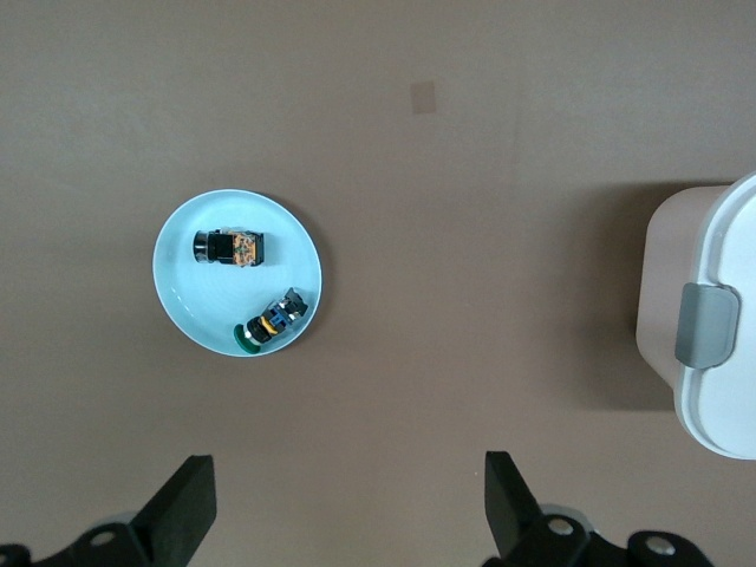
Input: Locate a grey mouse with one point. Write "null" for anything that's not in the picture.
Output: null
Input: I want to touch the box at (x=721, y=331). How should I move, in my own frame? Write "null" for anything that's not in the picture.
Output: I'd say 26.5 cm right, 1.5 cm up and 17.9 cm forward.
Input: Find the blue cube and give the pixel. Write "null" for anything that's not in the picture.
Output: null
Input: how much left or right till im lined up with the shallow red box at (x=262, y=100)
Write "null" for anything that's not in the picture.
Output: null
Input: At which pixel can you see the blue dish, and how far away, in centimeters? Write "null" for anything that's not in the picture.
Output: (x=189, y=308), 51.8 cm
